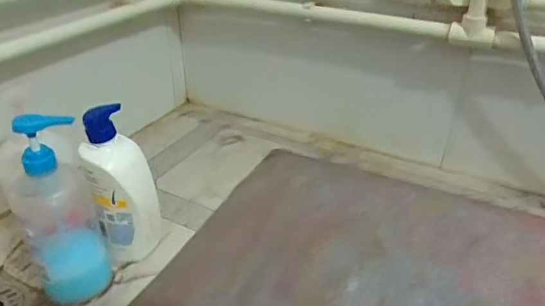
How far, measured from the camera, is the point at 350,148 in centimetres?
94.8

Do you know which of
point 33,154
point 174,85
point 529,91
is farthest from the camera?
point 174,85

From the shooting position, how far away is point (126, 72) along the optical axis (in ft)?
3.600

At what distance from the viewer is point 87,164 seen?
0.579 m

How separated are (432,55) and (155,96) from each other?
0.686m

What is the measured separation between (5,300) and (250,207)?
14.90 inches

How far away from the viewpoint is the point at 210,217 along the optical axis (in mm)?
731

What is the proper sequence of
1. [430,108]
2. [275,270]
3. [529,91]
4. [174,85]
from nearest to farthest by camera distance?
[275,270]
[529,91]
[430,108]
[174,85]

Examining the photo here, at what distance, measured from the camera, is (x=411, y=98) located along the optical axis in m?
0.854

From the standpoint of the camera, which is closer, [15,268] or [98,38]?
[15,268]

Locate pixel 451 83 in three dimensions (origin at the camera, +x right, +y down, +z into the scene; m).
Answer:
(0.314, -0.122, 0.780)

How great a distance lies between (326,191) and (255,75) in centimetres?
44.8

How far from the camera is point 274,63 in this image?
1.077 metres

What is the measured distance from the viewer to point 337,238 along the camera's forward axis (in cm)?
71.1

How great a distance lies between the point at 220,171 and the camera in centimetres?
89.6

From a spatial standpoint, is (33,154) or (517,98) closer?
(33,154)

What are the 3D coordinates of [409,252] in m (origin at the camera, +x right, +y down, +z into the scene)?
(0.212, 0.154, 0.685)

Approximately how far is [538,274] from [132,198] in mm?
595

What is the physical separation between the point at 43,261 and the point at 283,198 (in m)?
0.399

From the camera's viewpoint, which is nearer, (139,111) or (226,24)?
(226,24)

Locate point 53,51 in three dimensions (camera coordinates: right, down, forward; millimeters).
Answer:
(-521, -241, 1058)

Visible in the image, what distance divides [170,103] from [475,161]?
0.730 m

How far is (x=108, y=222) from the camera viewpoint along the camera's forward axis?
62.8 centimetres
